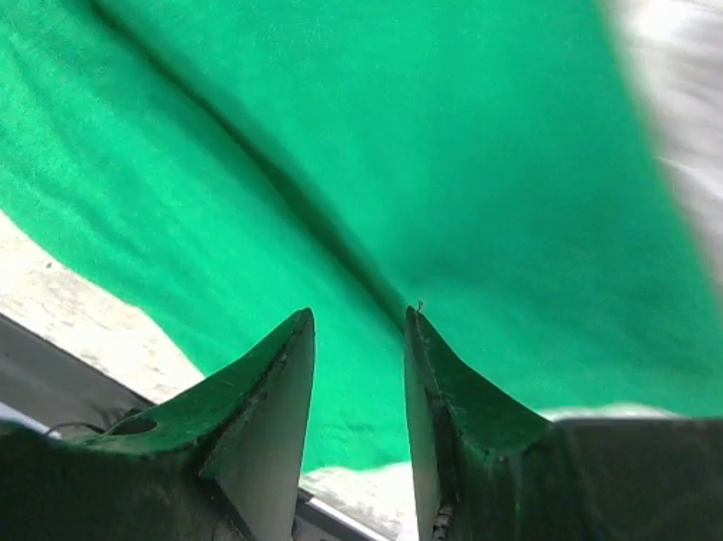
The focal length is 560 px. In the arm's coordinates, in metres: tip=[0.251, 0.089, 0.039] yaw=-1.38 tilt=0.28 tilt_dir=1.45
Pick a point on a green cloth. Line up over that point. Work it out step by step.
Green cloth: at (249, 120)
Spot straight below the gripper: (387, 246)
Offset right in the picture ≈ -0.038 m
Offset up in the picture ≈ 0.038 m
Picture right, in the arm's axes = (cos(yaw), sin(yaw)) = (cos(-1.38), sin(-1.38)) = (0.190, -0.982)
Picture up, in the arm's axes = (-sin(yaw), cos(yaw)) = (0.982, 0.190)
Move = offset right × picture right + offset up × picture up = -0.038 × (0.190, -0.982) + 0.038 × (0.982, 0.190) = (0.030, 0.045) m
New position = tip + move = (0.251, 0.089) + (0.030, 0.045) = (0.281, 0.134) m
Distance to move = √(0.030² + 0.045²) = 0.054 m
Lined up before the move (within 0.02 m)? 0.054 ≥ 0.02, so no
